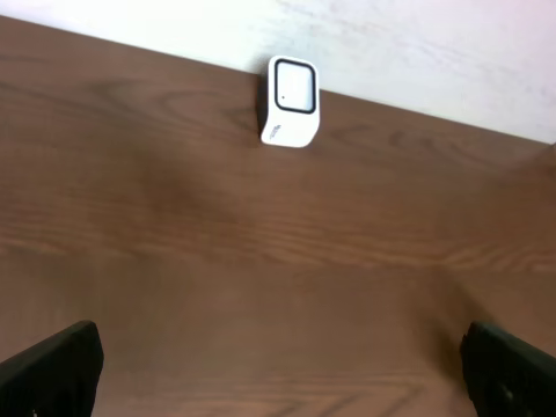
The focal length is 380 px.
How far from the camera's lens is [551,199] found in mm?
886

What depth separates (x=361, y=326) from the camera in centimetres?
54.5

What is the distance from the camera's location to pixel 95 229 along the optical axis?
0.460 m

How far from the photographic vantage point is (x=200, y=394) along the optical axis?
43.0 cm

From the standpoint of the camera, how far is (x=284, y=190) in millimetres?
590

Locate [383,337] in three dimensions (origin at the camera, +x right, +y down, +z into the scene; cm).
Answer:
(15.6, 19.0, 55.1)

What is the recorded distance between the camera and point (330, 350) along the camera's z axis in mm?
511

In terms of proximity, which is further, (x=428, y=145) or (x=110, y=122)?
(x=428, y=145)

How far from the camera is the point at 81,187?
1.556 feet

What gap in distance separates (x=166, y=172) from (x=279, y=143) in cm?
19.0

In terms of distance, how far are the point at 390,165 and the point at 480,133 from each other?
0.328 m

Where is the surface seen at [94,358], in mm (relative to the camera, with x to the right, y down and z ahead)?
(-47, 38, 95)

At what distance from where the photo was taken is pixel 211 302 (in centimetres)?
47.7

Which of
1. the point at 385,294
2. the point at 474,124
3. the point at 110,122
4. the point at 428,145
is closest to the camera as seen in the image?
the point at 110,122

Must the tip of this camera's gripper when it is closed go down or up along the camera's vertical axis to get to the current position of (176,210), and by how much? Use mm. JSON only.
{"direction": "up", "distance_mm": 32}

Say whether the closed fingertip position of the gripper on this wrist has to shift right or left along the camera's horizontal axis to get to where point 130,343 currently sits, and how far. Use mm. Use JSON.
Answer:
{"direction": "left", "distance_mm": 166}

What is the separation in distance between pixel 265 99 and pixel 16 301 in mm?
419

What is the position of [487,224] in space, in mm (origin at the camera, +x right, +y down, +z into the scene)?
(421, 31, 752)

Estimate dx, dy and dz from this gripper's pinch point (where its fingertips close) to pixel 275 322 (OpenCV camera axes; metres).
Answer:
(-0.003, 0.117, 0.403)

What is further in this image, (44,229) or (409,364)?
(409,364)

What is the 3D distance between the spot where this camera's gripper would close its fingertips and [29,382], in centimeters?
5.3

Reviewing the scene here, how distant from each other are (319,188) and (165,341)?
329mm

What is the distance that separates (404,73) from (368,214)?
0.944 feet

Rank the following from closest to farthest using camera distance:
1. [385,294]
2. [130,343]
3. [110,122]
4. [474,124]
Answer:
1. [130,343]
2. [110,122]
3. [385,294]
4. [474,124]

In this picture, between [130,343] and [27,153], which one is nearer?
[130,343]

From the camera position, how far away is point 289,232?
0.562 metres

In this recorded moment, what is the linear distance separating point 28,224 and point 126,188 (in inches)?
4.67
